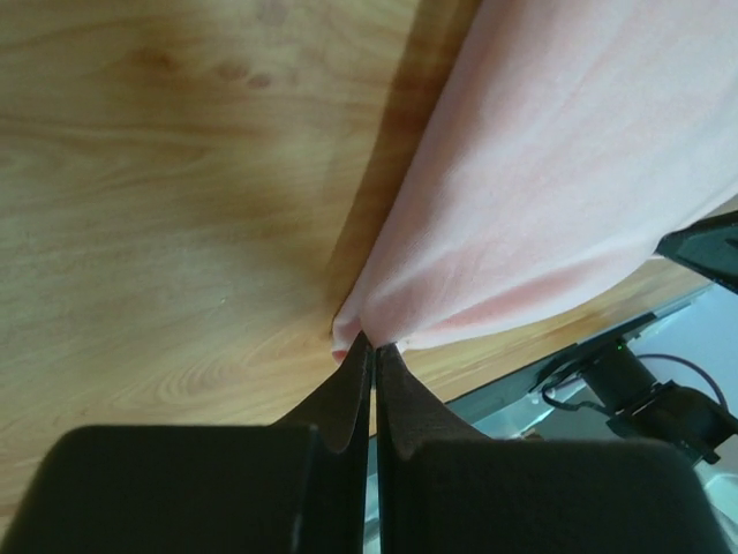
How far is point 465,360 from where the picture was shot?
295mm

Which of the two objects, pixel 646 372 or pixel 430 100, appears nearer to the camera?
pixel 430 100

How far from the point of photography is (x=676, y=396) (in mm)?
456

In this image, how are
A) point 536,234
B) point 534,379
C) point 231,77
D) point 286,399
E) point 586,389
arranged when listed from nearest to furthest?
point 231,77 < point 536,234 < point 286,399 < point 534,379 < point 586,389

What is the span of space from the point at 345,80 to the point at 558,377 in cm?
49.5

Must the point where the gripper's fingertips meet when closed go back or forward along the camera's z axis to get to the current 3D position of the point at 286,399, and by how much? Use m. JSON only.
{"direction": "forward", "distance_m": 0.045}

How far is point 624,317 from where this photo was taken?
487 mm

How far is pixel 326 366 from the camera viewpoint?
7.41 inches

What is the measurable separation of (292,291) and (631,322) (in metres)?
0.513

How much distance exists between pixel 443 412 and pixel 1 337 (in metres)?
0.092

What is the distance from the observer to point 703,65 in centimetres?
13.1

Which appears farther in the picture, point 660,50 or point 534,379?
point 534,379

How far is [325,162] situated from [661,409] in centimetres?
48.3

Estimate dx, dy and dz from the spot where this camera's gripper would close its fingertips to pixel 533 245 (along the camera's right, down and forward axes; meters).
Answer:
(0.061, -0.034, 0.023)

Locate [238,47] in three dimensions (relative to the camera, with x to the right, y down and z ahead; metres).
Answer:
(-0.022, -0.037, 0.070)

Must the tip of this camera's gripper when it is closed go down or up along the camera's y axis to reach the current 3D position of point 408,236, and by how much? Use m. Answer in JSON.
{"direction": "up", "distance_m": 0.033}

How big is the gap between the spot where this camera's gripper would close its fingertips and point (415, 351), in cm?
8.7

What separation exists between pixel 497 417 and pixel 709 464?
0.697 ft

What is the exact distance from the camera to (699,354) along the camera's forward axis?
72.3 centimetres

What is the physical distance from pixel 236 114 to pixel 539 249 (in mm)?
133

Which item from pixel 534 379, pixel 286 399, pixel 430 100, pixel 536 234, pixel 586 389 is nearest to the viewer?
pixel 430 100

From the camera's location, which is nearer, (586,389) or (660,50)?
(660,50)

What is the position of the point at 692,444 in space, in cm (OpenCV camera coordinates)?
(29.7, 15.5, 41.8)

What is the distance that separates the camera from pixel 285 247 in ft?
0.375

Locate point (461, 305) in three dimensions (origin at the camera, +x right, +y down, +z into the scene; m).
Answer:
(0.032, 0.009, 0.168)

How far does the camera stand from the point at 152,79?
0.221ft

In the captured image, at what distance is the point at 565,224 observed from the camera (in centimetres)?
17.3
